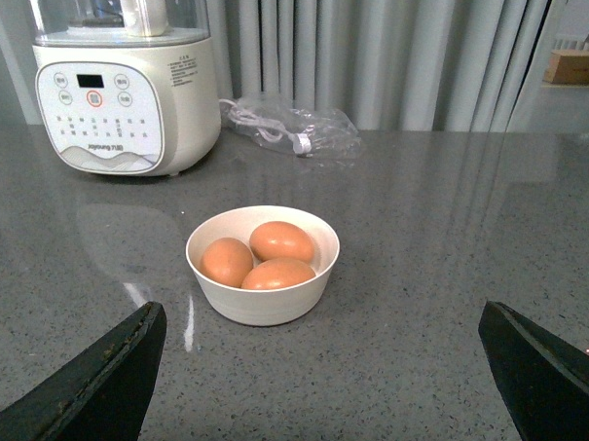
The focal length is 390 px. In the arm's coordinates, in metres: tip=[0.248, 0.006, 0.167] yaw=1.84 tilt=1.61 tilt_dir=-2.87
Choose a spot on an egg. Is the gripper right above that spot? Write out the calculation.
Egg: pixel (226, 264)
Spot straight below the gripper: below the picture
Gap right in the picture ~ -0.054 m
Gap up in the picture ~ 0.166 m
Picture right, in the arm's axes = (cos(yaw), sin(yaw)) = (cos(1.84), sin(1.84)) = (-0.266, 0.964)
Picture up, in the arm's axes = (-sin(yaw), cos(yaw)) = (-0.964, -0.266)
Move = gap right * picture right + gap up * picture up = -0.054 * (-0.266, 0.964) + 0.166 * (-0.964, -0.266) = (-0.146, -0.096) m
Goal = tip + move = (0.248, 0.006) + (-0.146, -0.096) = (0.102, -0.090) m
Length of the move = sqrt((-0.146)**2 + (-0.096)**2) = 0.175 m
Lined up (within 0.02 m)? 0.175 >= 0.02, so no
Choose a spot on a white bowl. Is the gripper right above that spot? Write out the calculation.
White bowl: pixel (277, 306)
Spot straight below the gripper: below the picture
Gap right in the picture ~ -0.015 m
Gap up in the picture ~ 0.135 m
Picture right, in the arm's axes = (cos(yaw), sin(yaw)) = (cos(1.84), sin(1.84)) = (-0.266, 0.964)
Picture up, in the arm's axes = (-sin(yaw), cos(yaw)) = (-0.964, -0.266)
Move = gap right * picture right + gap up * picture up = -0.015 * (-0.266, 0.964) + 0.135 * (-0.964, -0.266) = (-0.126, -0.050) m
Goal = tip + move = (0.248, 0.006) + (-0.126, -0.050) = (0.122, -0.044) m
Length of the move = sqrt((-0.126)**2 + (-0.050)**2) = 0.136 m
Lined up (within 0.02 m)? 0.136 >= 0.02, so no
